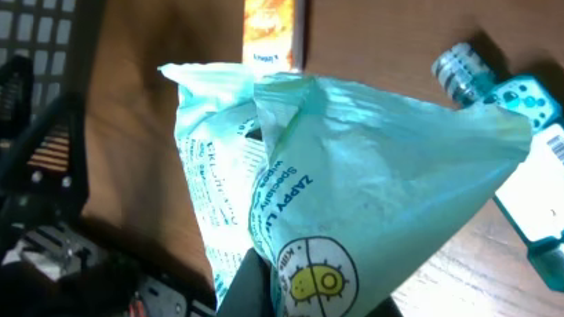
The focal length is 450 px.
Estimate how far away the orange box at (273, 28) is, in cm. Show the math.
Real size: about 5.3 cm
Endpoints: (244, 27), (304, 30)
Apparent size = sqrt((304 - 244)^2 + (30 - 27)^2) = 60 px
Depth = focal length * real size / apparent size = 450 * 5.3 / 60 = 39.8 cm
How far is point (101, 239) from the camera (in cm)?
52.9
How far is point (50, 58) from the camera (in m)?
0.481
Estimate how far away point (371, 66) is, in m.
0.370
